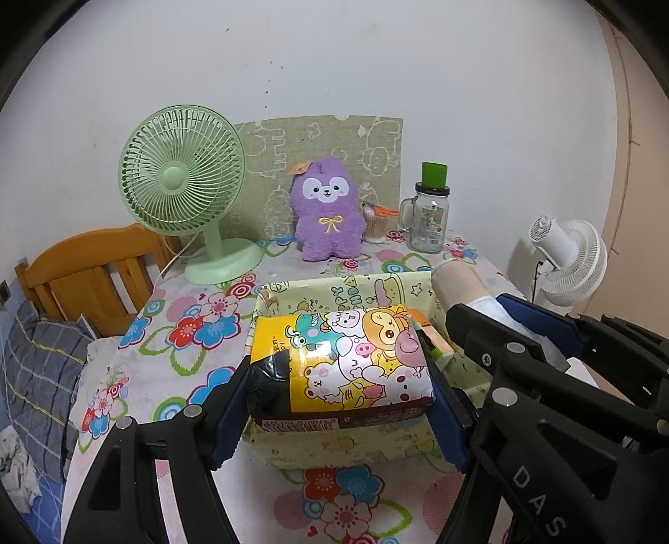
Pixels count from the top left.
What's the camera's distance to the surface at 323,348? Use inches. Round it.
4
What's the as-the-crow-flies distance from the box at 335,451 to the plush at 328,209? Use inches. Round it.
16
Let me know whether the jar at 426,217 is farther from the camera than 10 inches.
yes
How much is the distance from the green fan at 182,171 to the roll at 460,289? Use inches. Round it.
14
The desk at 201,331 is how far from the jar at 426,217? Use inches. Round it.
18
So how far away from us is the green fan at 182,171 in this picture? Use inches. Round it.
11
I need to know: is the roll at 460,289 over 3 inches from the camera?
yes
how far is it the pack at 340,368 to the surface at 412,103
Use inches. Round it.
24
